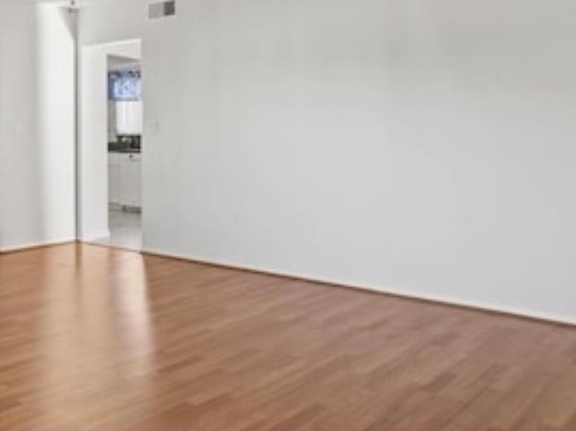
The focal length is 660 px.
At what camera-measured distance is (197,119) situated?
6.26 meters

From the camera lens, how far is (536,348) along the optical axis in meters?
4.05

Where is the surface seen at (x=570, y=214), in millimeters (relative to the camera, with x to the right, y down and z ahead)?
(1768, -34, 4439)

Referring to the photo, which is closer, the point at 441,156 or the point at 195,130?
the point at 441,156

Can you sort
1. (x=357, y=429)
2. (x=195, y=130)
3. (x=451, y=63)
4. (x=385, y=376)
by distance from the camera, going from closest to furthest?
(x=357, y=429), (x=385, y=376), (x=451, y=63), (x=195, y=130)

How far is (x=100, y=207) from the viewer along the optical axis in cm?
768

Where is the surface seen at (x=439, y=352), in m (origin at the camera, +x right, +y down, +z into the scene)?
(0.82, 0.74, 3.91)

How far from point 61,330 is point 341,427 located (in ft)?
6.67

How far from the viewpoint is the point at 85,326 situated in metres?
4.19

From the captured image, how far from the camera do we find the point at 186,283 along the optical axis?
17.8ft

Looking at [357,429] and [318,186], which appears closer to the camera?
[357,429]

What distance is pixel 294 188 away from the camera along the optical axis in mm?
5679

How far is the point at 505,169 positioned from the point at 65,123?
4.81m

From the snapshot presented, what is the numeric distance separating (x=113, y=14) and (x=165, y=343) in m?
4.26

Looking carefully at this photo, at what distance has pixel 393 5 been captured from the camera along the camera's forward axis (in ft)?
16.3

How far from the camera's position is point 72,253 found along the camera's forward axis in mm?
6702

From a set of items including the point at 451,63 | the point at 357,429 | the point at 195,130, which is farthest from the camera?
the point at 195,130

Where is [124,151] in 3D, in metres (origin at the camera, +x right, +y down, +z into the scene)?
(-2.60, -1.01, 10.07)

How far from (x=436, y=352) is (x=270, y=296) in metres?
1.53

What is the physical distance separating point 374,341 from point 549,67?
210 cm

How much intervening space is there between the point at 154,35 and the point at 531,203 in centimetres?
392

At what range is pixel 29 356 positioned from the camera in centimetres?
362
